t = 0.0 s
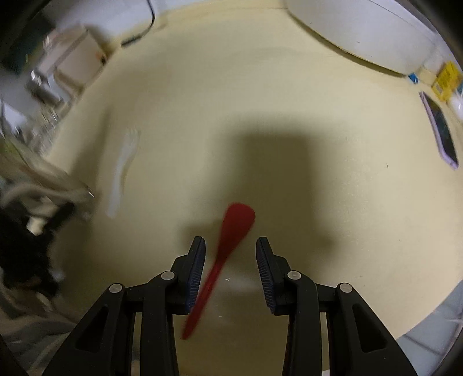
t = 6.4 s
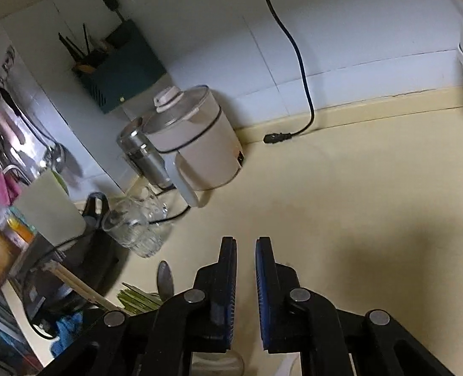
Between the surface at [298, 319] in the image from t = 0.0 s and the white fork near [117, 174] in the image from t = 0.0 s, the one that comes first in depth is the surface at [298, 319] in the image from t = 0.0 s.
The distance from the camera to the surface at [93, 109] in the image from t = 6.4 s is 24.2 inches.
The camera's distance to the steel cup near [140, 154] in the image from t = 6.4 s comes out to 23.8 inches.
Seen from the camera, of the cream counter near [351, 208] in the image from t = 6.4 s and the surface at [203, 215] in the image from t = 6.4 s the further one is the surface at [203, 215] in the image from t = 6.4 s.
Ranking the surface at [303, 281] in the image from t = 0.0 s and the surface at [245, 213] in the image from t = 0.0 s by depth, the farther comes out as the surface at [245, 213] in the image from t = 0.0 s.
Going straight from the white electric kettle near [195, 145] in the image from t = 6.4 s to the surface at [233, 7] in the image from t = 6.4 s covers 11.2 inches.
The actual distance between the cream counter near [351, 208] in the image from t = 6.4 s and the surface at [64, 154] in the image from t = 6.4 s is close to 29.4 inches.
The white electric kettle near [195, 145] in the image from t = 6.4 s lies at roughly 19.4 inches from the camera.
